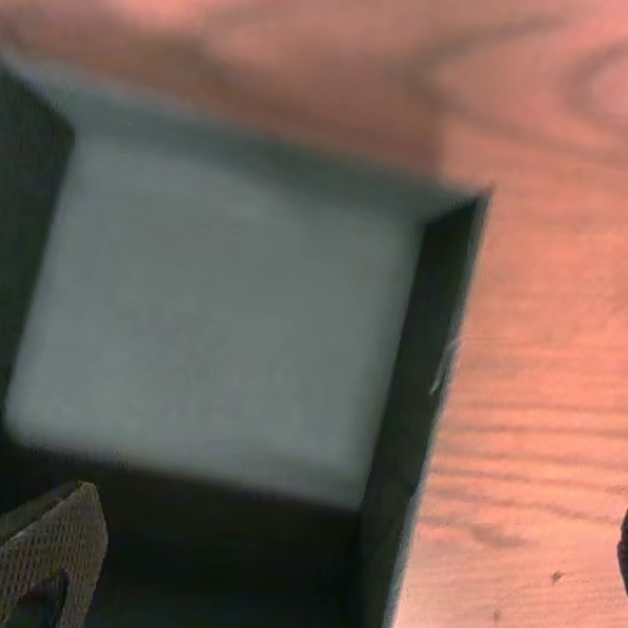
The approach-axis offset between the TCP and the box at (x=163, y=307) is 0.172 meters.
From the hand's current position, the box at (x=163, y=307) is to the left.
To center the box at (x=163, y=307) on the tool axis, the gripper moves 0.092 meters to the left and 0.044 meters down.
